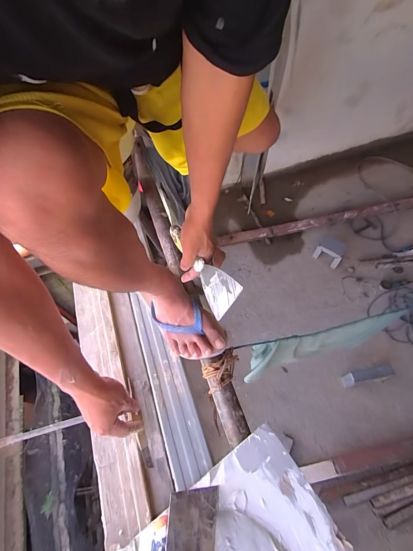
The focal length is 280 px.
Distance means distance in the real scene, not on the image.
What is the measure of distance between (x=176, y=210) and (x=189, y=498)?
0.976m

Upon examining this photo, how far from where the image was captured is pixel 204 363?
61.3cm

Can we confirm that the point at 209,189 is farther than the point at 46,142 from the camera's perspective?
Yes

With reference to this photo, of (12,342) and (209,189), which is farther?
(209,189)

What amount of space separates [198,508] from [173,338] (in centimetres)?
29.5

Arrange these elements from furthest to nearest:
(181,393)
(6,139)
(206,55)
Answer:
1. (181,393)
2. (206,55)
3. (6,139)

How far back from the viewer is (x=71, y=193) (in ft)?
0.834

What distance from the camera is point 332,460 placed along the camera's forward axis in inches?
76.57

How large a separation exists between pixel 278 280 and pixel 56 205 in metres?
2.541

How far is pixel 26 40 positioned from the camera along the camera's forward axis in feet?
0.620

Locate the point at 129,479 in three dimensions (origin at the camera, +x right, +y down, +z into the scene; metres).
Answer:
(-0.143, 0.377, 0.522)

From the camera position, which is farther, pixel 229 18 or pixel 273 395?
pixel 273 395

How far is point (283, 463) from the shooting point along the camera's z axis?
504 millimetres

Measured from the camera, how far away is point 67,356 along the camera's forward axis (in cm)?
38.7

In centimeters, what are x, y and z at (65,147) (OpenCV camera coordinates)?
(-12.5, -11.3, 25.0)

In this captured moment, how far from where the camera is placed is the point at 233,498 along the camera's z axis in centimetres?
48.2

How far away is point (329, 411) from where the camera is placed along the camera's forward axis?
220.9cm

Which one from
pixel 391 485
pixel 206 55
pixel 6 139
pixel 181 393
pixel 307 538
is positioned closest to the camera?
pixel 6 139

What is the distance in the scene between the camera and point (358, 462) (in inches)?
76.95

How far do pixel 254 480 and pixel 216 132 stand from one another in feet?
1.870

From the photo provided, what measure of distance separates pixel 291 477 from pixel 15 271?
1.771ft

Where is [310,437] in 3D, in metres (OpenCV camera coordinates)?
(0.764, 1.200, 2.083)

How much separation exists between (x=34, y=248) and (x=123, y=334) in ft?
1.419
